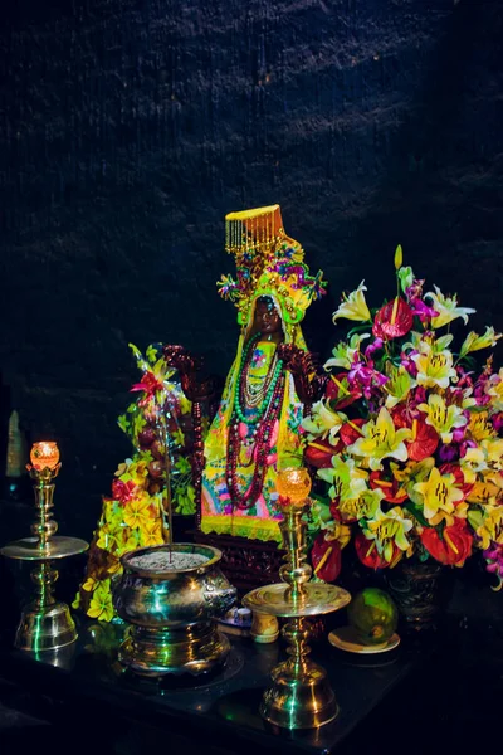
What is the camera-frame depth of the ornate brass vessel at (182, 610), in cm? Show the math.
Edges: (175, 543), (175, 676)
True size across the view: about 31.6 cm
Apparent size = 676 - 543 = 133 px
Focal length: about 710 px
Depth = focal length * true size / apparent size = 710 * 31.6 / 133 = 168.7 cm
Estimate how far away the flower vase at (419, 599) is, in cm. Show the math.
Edges: (416, 558), (416, 632)
True size across the view: about 19.0 cm
Apparent size = 632 - 558 = 74 px
Depth = focal length * true size / apparent size = 710 * 19.0 / 74 = 182.3 cm
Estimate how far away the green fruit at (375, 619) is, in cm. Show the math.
Edges: (372, 587), (372, 643)
True size across the view: about 14.3 cm
Apparent size = 643 - 587 = 56 px
Depth = focal length * true size / apparent size = 710 * 14.3 / 56 = 181.3 cm
